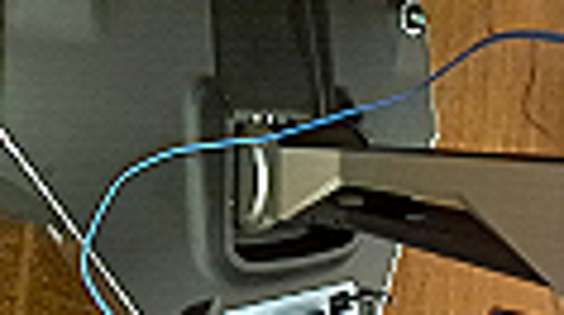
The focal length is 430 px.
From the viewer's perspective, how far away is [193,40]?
0.508m

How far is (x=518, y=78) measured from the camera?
145.6cm

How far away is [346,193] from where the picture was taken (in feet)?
1.367

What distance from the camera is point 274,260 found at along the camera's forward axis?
523 mm

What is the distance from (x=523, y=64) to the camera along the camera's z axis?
4.822ft

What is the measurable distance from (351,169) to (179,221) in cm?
20.8

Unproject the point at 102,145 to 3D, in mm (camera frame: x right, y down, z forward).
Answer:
(-186, -13, 449)

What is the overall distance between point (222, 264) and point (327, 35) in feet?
1.169

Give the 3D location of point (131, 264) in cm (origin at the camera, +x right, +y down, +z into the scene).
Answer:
(-15.5, 11.1, 45.4)

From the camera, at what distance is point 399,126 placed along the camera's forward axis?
2.313 feet

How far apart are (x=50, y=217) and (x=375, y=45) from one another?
20.05 inches

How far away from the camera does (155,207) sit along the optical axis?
1.531ft

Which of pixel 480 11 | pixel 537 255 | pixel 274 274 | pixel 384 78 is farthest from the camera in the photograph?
pixel 480 11

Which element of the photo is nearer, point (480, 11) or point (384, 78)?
point (384, 78)

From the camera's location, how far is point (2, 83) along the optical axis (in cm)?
40.8

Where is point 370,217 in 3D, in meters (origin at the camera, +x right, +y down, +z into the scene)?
(0.076, 0.051, 0.376)

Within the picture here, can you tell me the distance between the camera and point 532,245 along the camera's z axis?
0.825 ft

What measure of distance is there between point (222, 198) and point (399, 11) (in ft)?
1.464

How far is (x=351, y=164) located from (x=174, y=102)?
0.223 metres

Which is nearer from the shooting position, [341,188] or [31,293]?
[341,188]

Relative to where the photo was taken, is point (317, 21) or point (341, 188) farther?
point (317, 21)

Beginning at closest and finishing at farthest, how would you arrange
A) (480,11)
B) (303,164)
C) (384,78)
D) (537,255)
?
(537,255) < (303,164) < (384,78) < (480,11)

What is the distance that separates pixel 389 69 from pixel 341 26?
11.5 centimetres
